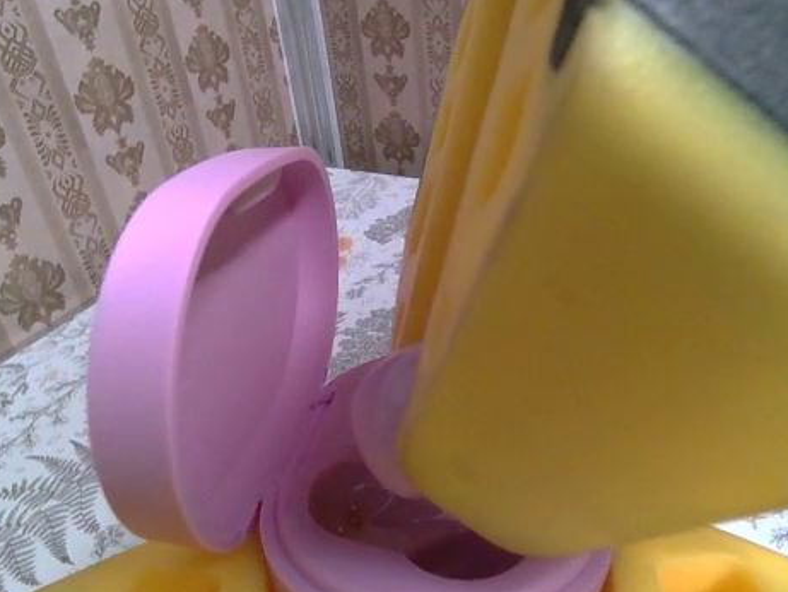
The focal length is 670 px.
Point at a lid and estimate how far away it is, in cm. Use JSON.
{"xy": [219, 293], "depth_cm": 8.0}
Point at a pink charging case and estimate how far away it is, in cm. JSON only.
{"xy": [223, 437], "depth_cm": 7.7}
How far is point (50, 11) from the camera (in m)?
0.574
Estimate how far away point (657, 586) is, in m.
0.064
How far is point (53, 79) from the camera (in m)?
0.587
